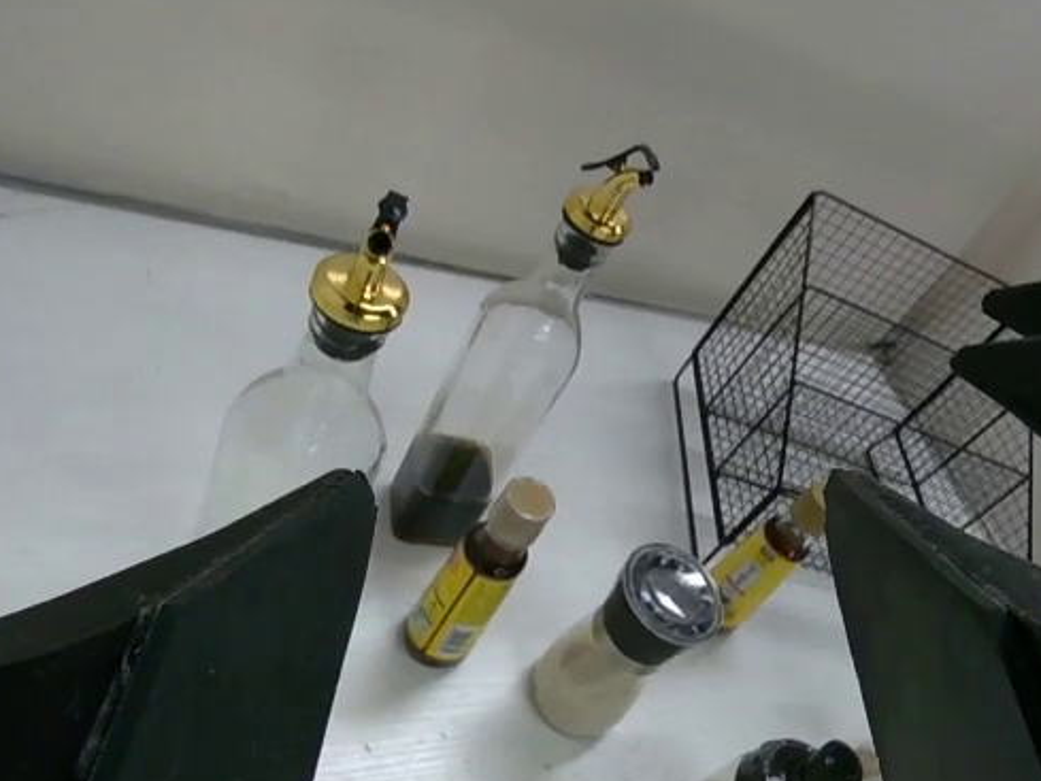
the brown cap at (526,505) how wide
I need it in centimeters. Roughly 2.7 cm.
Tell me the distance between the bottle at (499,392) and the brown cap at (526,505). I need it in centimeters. Roughly 7.3 cm.
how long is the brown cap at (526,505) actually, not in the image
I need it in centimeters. Roughly 3.9 cm.
